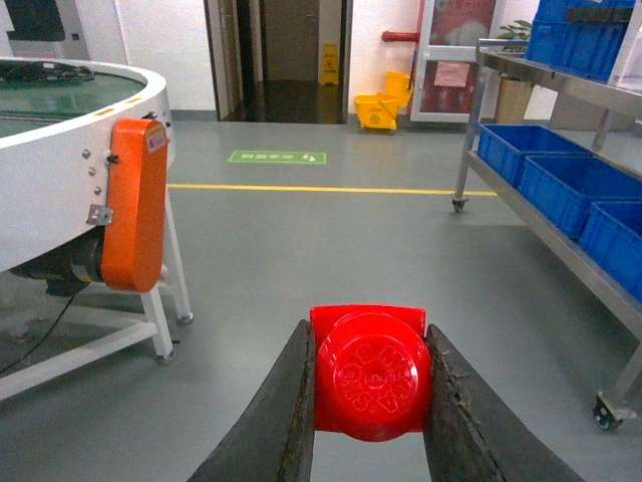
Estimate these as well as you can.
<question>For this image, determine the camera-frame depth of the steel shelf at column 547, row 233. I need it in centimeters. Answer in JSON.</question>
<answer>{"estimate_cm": 151.9}</answer>
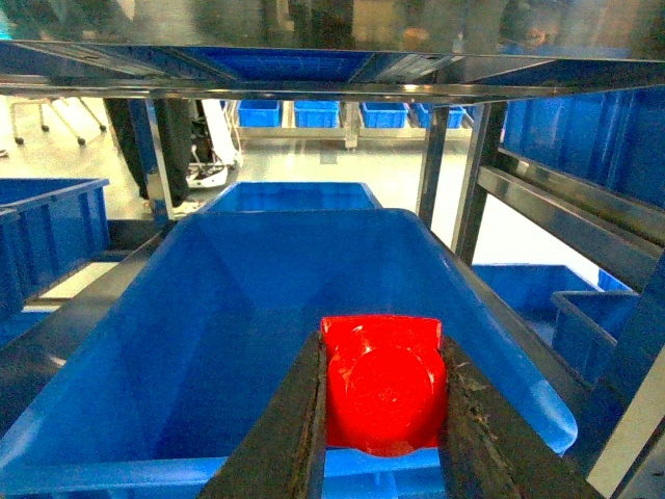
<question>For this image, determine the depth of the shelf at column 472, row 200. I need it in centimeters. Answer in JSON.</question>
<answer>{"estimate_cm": 101.4}</answer>
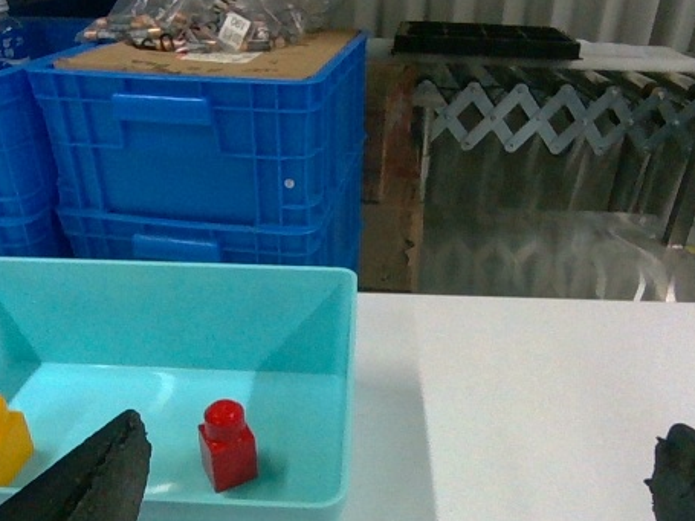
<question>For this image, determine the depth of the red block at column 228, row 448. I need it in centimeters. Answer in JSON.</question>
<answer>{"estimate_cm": 38.2}</answer>
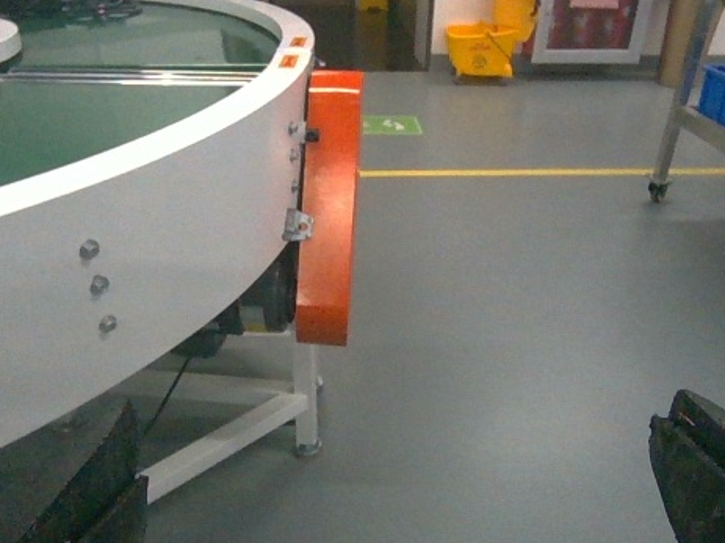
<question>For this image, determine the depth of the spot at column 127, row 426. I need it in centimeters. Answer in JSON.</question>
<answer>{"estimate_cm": 9.7}</answer>
